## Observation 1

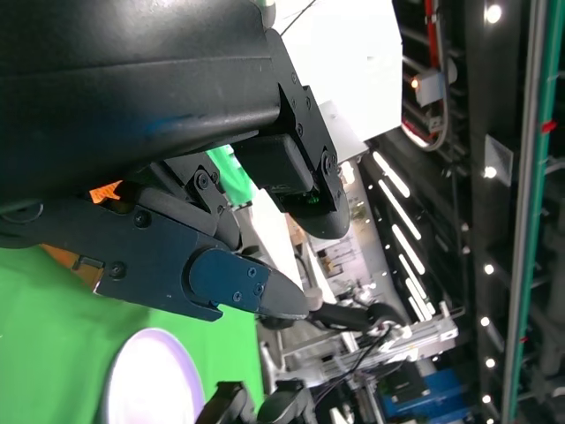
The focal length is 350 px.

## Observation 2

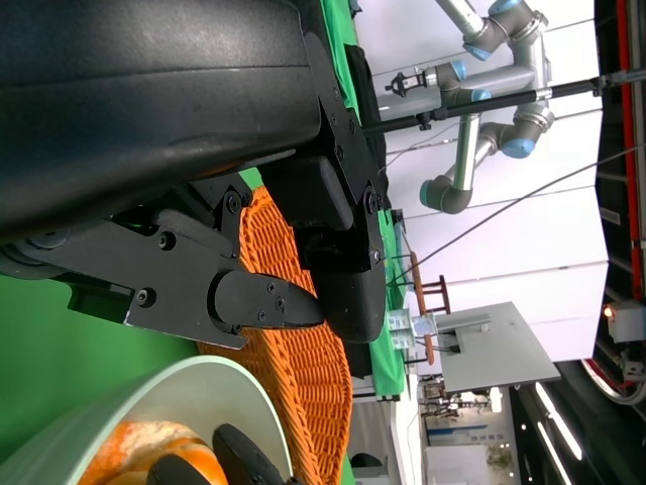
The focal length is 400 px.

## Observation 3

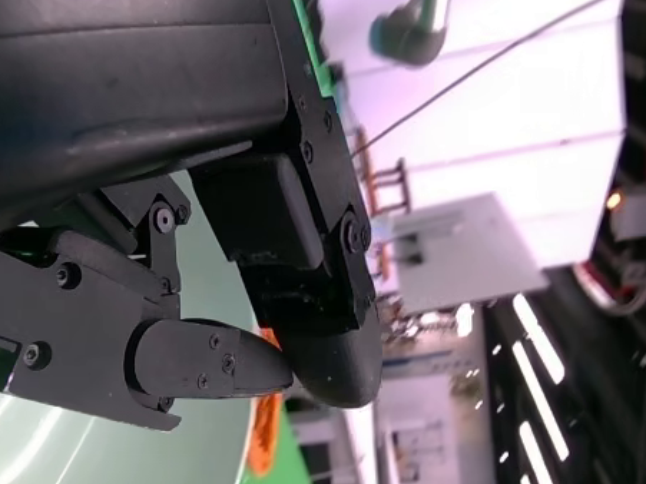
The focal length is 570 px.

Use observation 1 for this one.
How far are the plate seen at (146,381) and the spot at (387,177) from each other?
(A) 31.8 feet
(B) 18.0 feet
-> (B) 18.0 feet
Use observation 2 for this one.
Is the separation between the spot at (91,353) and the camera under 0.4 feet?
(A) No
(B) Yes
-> (A) No
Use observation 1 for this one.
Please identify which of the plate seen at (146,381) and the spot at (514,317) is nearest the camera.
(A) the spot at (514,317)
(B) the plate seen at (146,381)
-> (B) the plate seen at (146,381)
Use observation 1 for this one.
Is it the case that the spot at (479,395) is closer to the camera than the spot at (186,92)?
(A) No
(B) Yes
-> (A) No
